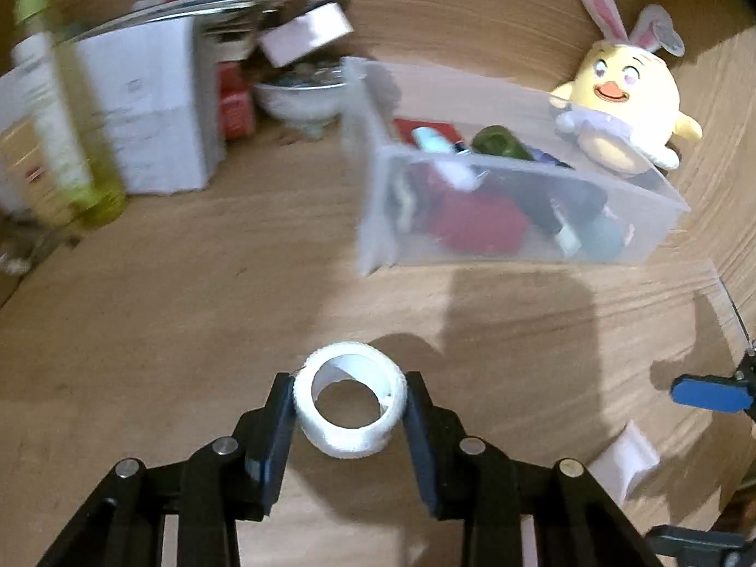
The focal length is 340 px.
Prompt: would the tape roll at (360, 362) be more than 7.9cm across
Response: nope

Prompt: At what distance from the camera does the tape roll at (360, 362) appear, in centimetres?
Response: It's 12cm away.

